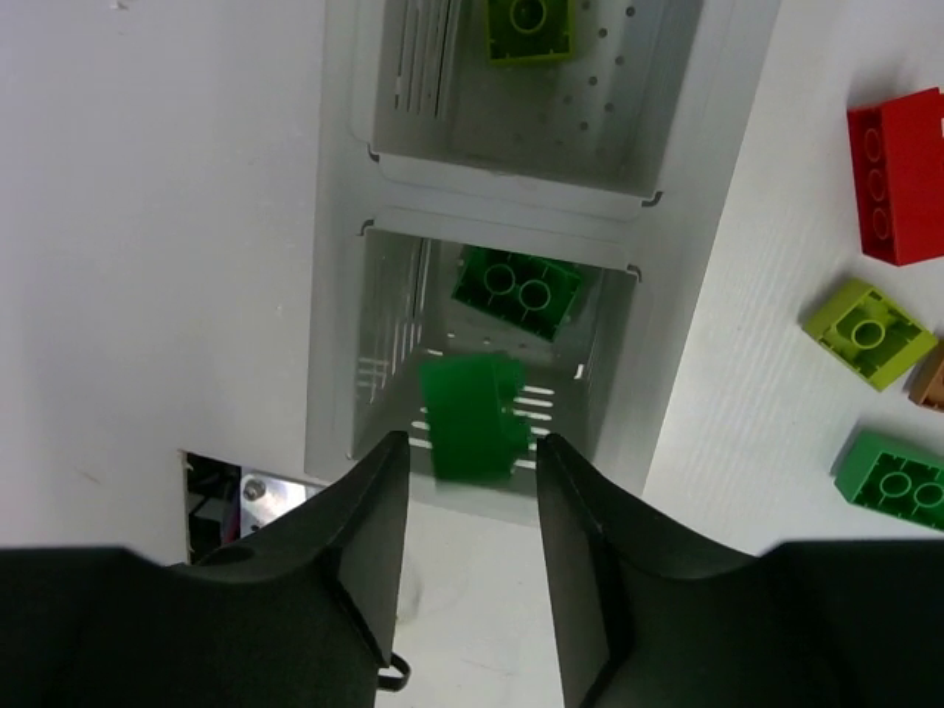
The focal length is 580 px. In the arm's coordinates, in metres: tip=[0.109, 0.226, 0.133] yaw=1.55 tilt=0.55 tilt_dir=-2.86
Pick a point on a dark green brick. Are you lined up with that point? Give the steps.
Dark green brick: at (472, 418)
Spot straight below the gripper: (473, 442)
Error right in the picture ≈ 0.000 m
Error up in the picture ≈ 0.006 m
Picture right, in the arm's axes = (cos(yaw), sin(yaw)) = (cos(1.55), sin(1.55)) = (0.021, 1.000)
Picture up, in the arm's axes = (-sin(yaw), cos(yaw)) = (-1.000, 0.021)
Move = error right × picture right + error up × picture up = 0.000 × (0.021, 1.000) + 0.006 × (-1.000, 0.021) = (-0.006, 0.000) m
Goal = tip + move = (0.109, 0.226) + (-0.006, 0.000) = (0.103, 0.226) m
Distance to move = √((-0.006)² + 0.000²) = 0.006 m
Lined up (within 0.02 m)? 0.006 < 0.02, so yes
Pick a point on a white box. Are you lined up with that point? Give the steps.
White box: at (693, 295)
Spot straight below the gripper: (473, 442)
Error right in the picture ≈ 0.055 m
Error up in the picture ≈ 0.035 m
Picture right, in the arm's axes = (cos(yaw), sin(yaw)) = (cos(1.55), sin(1.55)) = (0.021, 1.000)
Picture up, in the arm's axes = (-sin(yaw), cos(yaw)) = (-1.000, 0.021)
Move = error right × picture right + error up × picture up = 0.055 × (0.021, 1.000) + 0.035 × (-1.000, 0.021) = (-0.034, 0.056) m
Goal = tip + move = (0.109, 0.226) + (-0.034, 0.056) = (0.075, 0.282) m
Distance to move = √((-0.034)² + 0.056²) = 0.066 m
Lined up (within 0.02 m)? 0.066 ≥ 0.02, so no
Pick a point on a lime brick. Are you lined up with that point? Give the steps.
Lime brick: at (527, 24)
Spot straight below the gripper: (473, 442)
Error right in the picture ≈ 0.002 m
Error up in the picture ≈ 0.117 m
Picture right, in the arm's axes = (cos(yaw), sin(yaw)) = (cos(1.55), sin(1.55)) = (0.021, 1.000)
Picture up, in the arm's axes = (-sin(yaw), cos(yaw)) = (-1.000, 0.021)
Move = error right × picture right + error up × picture up = 0.002 × (0.021, 1.000) + 0.117 × (-1.000, 0.021) = (-0.117, 0.004) m
Goal = tip + move = (0.109, 0.226) + (-0.117, 0.004) = (-0.008, 0.230) m
Distance to move = √((-0.117)² + 0.004²) = 0.117 m
Lined up (within 0.02 m)? 0.117 ≥ 0.02, so no
